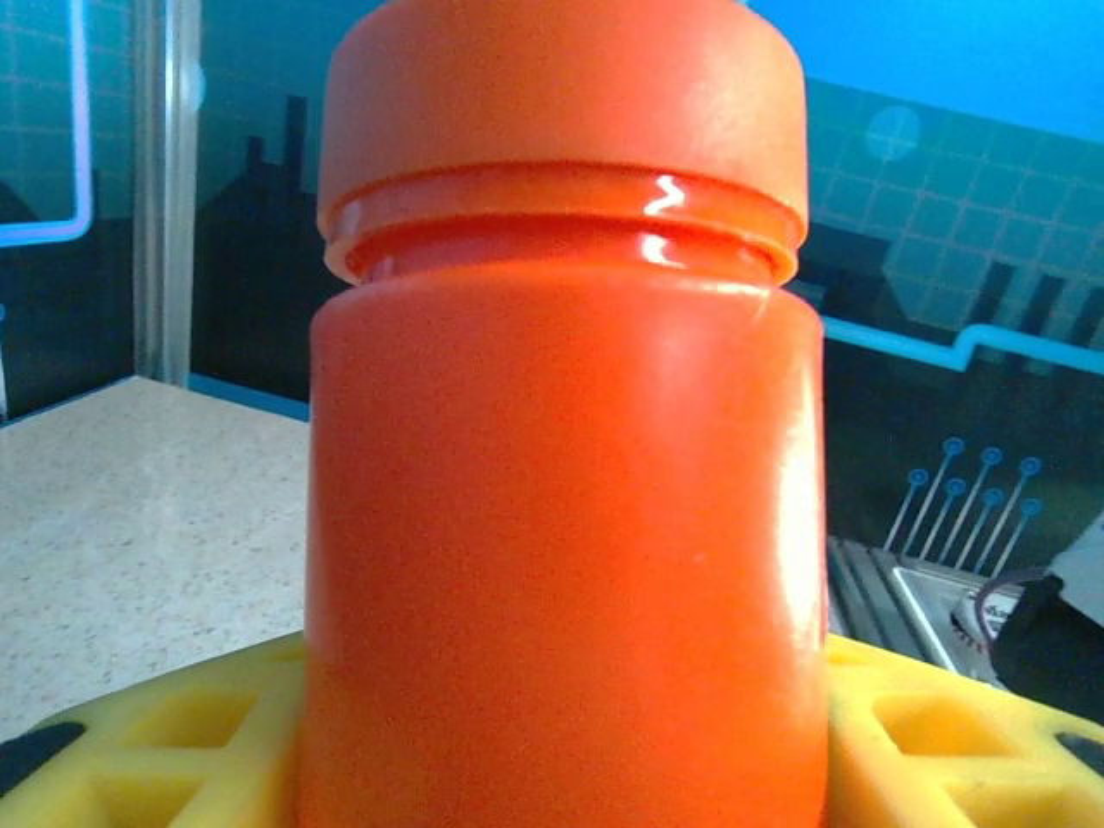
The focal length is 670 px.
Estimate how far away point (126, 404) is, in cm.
62.8
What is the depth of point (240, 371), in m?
0.732
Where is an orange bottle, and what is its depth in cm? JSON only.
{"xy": [552, 520], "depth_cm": 4.9}
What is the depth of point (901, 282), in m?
0.598
